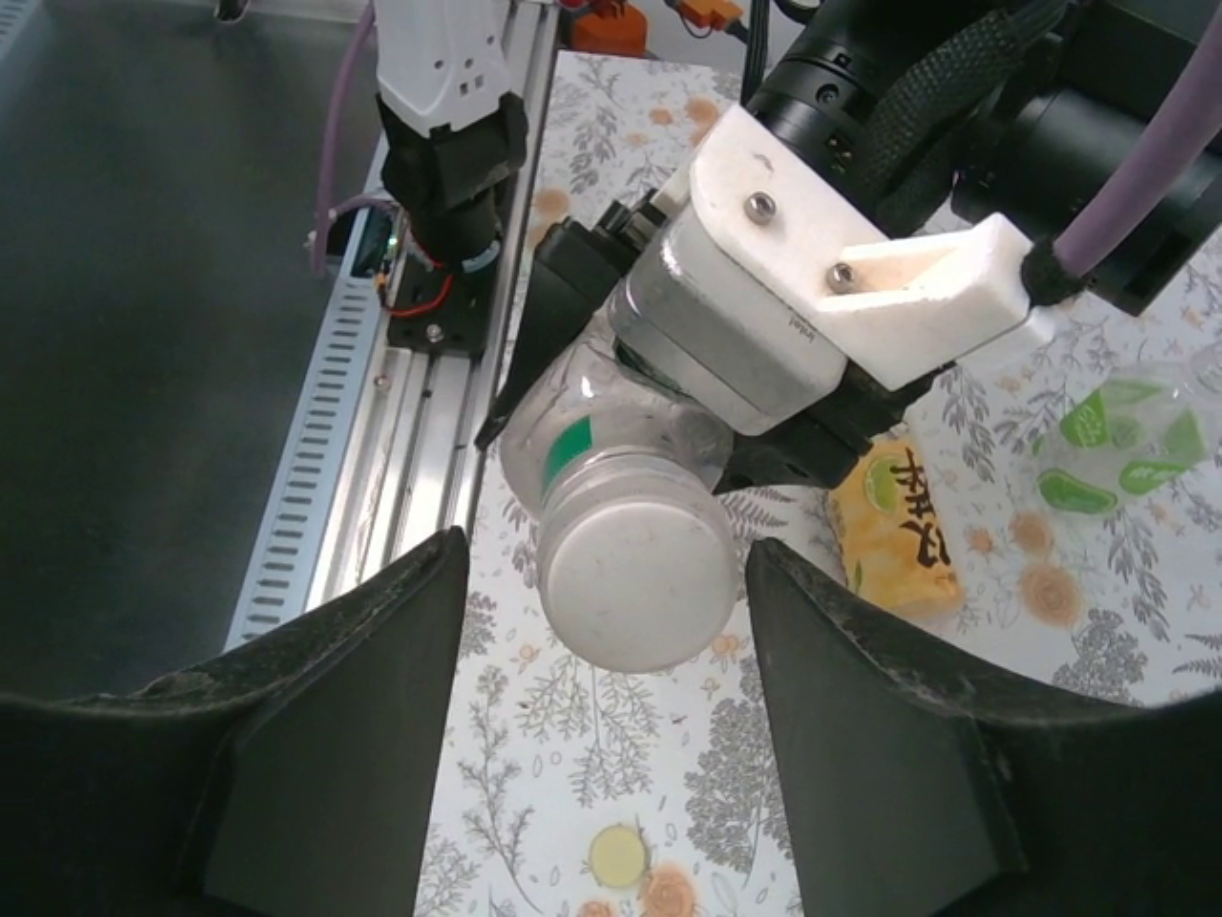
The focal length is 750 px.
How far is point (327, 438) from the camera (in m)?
0.506
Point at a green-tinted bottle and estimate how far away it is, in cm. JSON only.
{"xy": [1127, 440], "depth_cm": 42.6}
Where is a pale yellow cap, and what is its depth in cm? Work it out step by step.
Position in the image: (615, 853)
Opposite edges: (589, 857), (646, 857)
Size in the image = 646 - 589 = 57 px
Physical size: about 3.1 cm
Depth = focal length * physical size / size in the image = 750 * 3.1 / 57 = 40.8 cm
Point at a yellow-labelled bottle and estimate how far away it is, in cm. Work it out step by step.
Position in the image: (898, 526)
Opposite edges: (840, 547), (939, 517)
Size in the image = sqrt((939 - 840)^2 + (547 - 517)^2) = 103 px
Physical size: about 6.0 cm
Depth = focal length * physical size / size in the image = 750 * 6.0 / 103 = 43.7 cm
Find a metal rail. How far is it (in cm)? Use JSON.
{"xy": [411, 440], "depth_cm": 51.0}
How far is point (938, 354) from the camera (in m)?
0.129
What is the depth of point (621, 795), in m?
0.419
